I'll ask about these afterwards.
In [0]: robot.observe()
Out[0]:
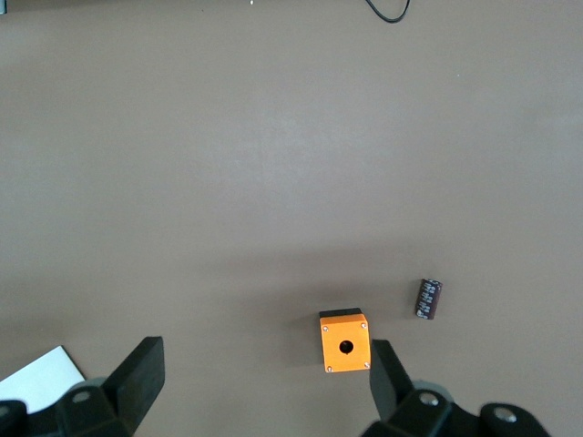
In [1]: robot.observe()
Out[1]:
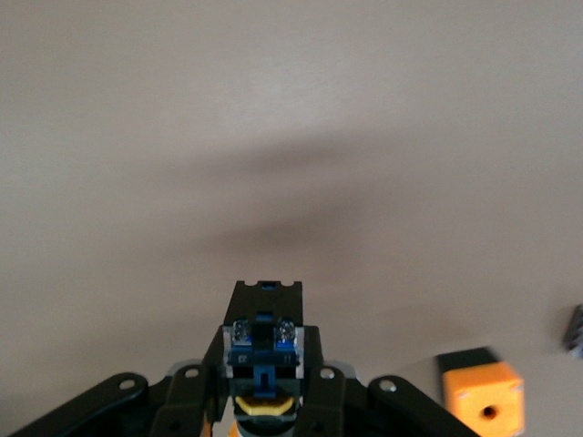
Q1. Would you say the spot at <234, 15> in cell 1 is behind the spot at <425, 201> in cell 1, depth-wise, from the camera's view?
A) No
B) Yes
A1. A)

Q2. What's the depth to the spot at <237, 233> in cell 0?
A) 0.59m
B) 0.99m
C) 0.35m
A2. A)

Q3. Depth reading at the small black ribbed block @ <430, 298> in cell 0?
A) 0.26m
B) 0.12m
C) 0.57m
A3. C)

